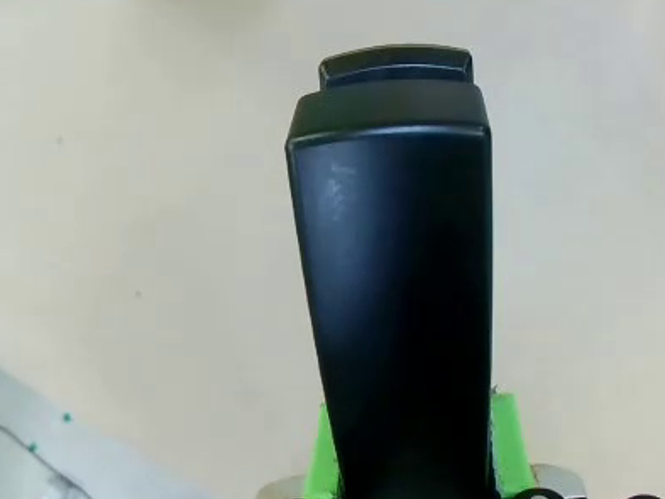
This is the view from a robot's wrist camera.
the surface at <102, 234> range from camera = 30.8 cm
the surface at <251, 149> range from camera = 29.2 cm
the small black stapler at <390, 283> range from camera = 9.5 cm
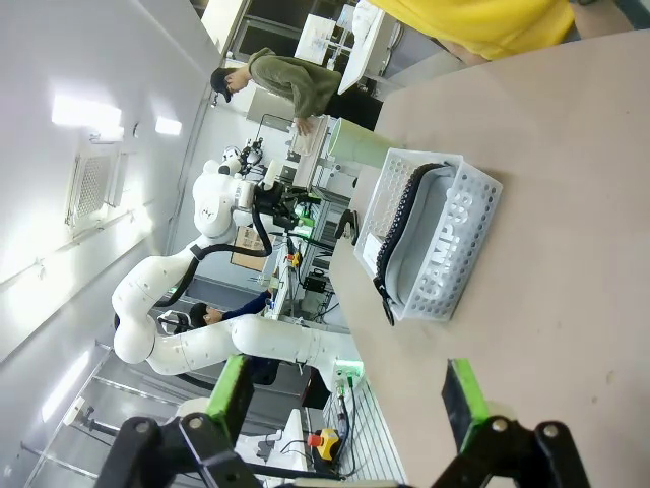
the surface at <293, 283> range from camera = 238.3 cm
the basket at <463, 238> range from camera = 42.0 cm
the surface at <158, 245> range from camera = 443.8 cm
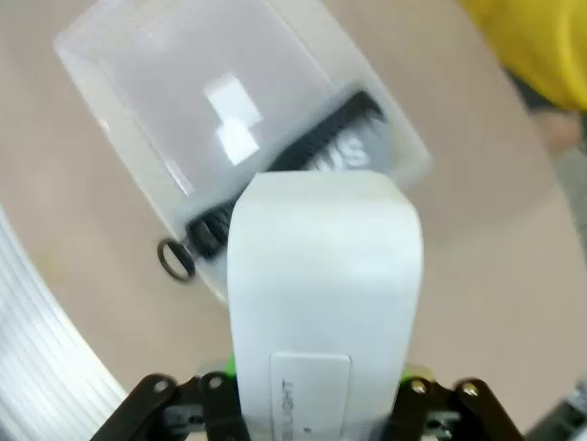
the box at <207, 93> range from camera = 34.1 cm
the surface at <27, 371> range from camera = 48.5 cm
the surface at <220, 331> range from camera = 36.3 cm
